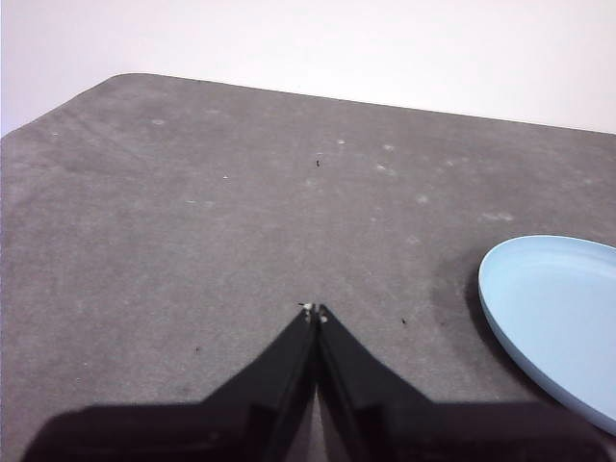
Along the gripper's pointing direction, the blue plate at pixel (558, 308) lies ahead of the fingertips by 17.9 cm.
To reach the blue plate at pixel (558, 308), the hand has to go right.
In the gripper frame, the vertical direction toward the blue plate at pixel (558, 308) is down.
